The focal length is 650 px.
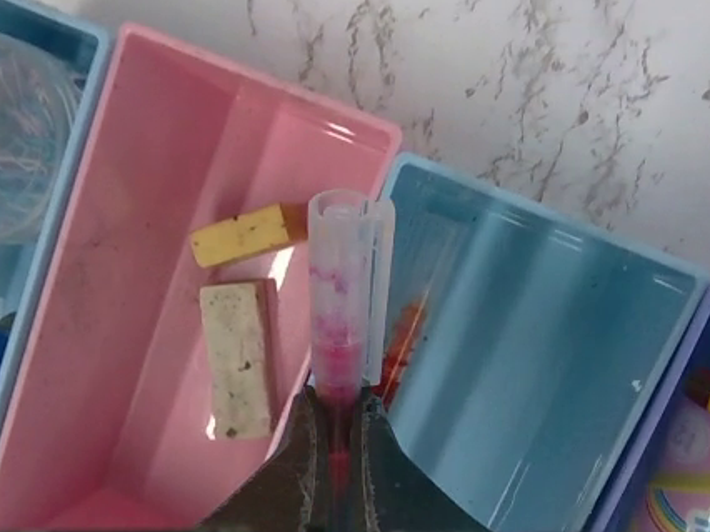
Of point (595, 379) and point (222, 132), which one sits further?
point (222, 132)

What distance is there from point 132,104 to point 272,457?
10.8 cm

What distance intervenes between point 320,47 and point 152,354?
12.4 centimetres

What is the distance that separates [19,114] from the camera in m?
0.193

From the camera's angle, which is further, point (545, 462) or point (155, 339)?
point (155, 339)

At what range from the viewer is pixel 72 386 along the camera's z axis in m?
0.196

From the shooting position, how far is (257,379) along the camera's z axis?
0.722 ft

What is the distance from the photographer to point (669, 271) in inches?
5.82

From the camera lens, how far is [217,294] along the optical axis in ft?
0.718

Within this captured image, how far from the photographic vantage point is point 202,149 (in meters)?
0.218

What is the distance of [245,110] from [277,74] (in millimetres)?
17

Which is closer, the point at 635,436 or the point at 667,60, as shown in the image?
the point at 635,436

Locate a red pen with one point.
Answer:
(344, 291)

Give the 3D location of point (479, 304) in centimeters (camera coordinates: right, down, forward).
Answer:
(4.2, 1.3, 21.9)

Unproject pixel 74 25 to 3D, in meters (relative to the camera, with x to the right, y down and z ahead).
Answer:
(-0.067, -0.057, 0.159)

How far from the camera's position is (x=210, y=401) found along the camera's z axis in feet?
0.781

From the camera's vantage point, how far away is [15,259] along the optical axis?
248 mm

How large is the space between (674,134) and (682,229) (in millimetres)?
30
